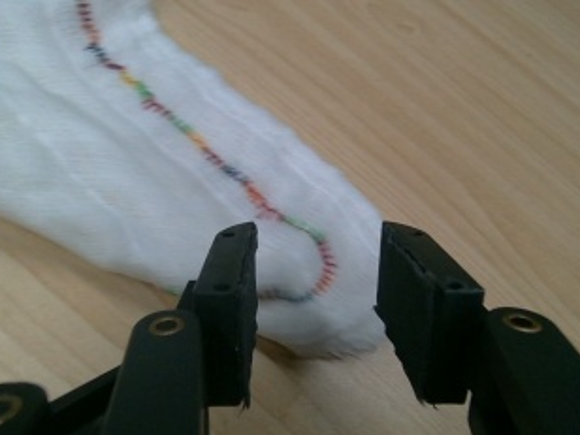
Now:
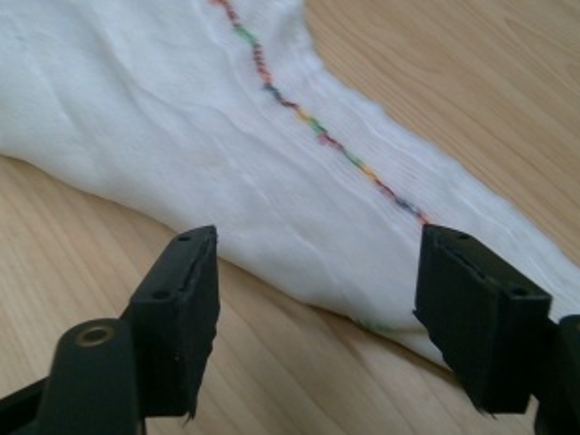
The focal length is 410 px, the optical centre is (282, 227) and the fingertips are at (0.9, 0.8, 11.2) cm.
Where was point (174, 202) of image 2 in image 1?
out of view
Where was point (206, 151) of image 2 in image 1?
out of view
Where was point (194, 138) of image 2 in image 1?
out of view
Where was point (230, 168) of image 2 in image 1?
[21, 125]
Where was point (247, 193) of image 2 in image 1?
[40, 153]
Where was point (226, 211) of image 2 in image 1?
[11, 171]
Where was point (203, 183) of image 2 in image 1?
out of view
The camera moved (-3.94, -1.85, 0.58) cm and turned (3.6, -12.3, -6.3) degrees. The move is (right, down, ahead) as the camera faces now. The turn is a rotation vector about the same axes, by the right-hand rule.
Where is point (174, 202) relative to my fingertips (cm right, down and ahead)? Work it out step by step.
Same point in image 1: out of view, so can't triangulate
Depth by eye ≈ 13.8 cm
Right of the camera = (x - centre x) * depth / focal length = (174 - 282) * 13.8 / 410 = -3.6 cm
Down from the camera = (y - centre y) * depth / focal length = (202 - 227) * 13.8 / 410 = -0.8 cm
Offset = (right, down, depth) - fingertips = (-3.6, -0.8, 13.8) - (0.9, 0.8, 11.2) = (-4.5, -1.6, 2.6) cm
Between the fingers? no
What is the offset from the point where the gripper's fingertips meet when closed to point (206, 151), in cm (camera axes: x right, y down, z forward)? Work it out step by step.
Same point in image 1: out of view, so can't triangulate
Depth by eye ≈ 14.7 cm
Right of the camera = (x - centre x) * depth / focal length = (206 - 282) * 14.7 / 410 = -2.7 cm
Down from the camera = (y - centre y) * depth / focal length = (151 - 227) * 14.7 / 410 = -2.7 cm
Offset = (right, down, depth) - fingertips = (-2.7, -2.7, 14.7) - (0.9, 0.8, 11.2) = (-3.6, -3.5, 3.5) cm
Between the fingers? no
